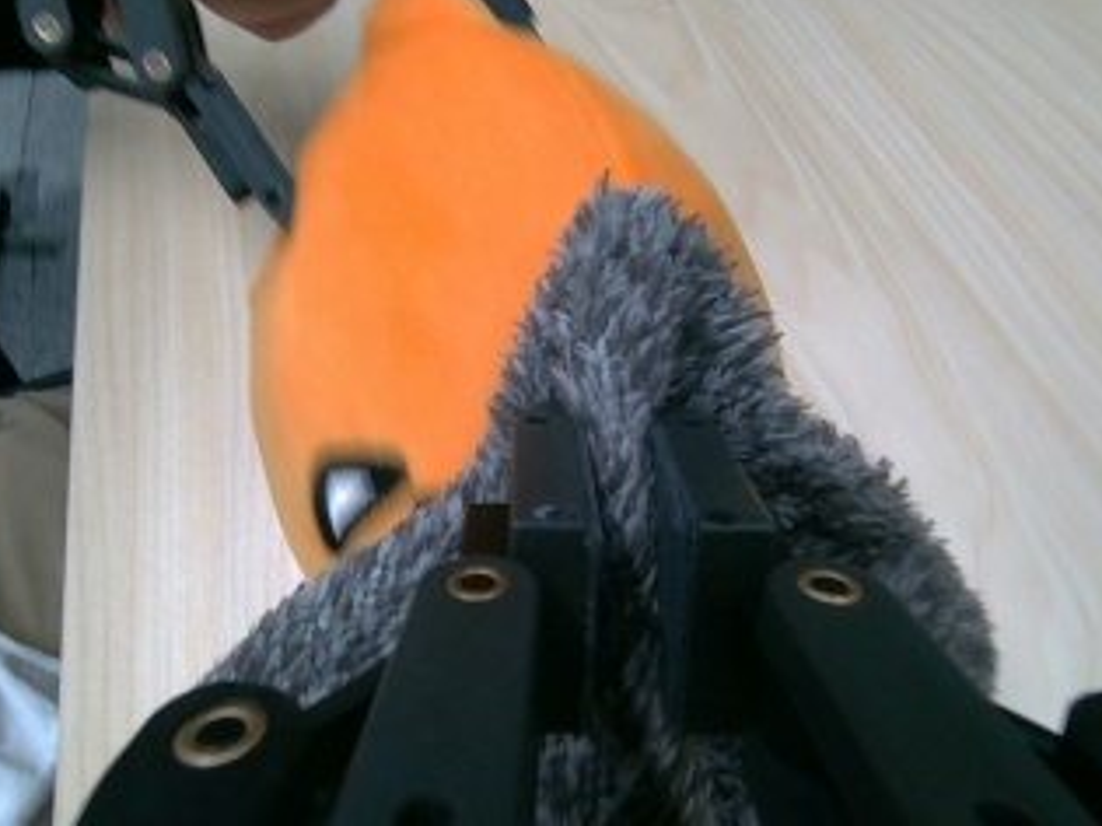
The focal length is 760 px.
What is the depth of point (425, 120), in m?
0.145
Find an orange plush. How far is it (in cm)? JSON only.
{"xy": [474, 134], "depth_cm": 13.7}
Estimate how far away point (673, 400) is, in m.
0.093
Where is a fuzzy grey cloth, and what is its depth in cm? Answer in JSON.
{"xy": [648, 341], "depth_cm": 9.1}
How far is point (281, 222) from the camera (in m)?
0.161
